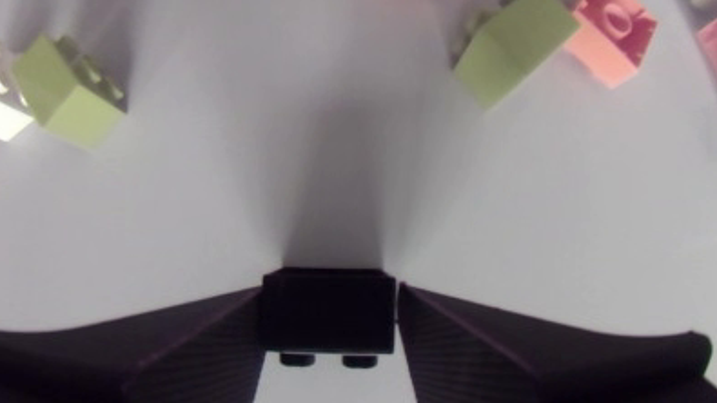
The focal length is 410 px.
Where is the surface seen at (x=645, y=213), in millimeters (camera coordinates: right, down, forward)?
(111, 6, 132)

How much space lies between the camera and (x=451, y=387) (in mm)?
74

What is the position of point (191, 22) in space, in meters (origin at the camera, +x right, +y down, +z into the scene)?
(-0.061, -0.065, 0.132)

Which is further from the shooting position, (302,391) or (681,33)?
(681,33)

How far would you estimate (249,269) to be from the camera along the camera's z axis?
0.125m

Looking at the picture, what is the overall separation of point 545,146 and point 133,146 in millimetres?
143

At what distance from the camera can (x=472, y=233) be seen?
0.423 feet

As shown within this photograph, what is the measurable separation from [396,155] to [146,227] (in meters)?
0.086

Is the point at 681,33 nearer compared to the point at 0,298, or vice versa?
the point at 0,298

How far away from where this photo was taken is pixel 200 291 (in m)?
0.123

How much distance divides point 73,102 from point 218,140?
5.0 cm

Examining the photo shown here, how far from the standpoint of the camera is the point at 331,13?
134 mm

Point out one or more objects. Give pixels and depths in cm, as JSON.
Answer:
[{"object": "black brick", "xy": [327, 313], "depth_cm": 9.9}]

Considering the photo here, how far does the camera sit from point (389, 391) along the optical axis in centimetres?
12.3

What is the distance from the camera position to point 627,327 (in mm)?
128

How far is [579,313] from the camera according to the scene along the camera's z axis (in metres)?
0.128
